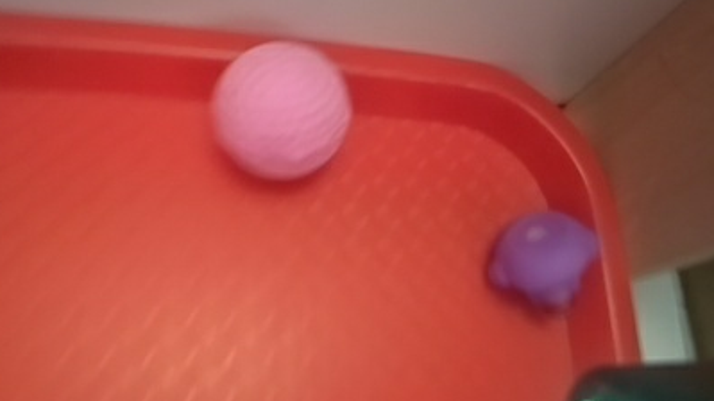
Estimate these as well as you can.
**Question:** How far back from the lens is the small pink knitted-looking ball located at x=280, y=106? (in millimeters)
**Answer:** 165 mm

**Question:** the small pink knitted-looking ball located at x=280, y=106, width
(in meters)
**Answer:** 0.040 m

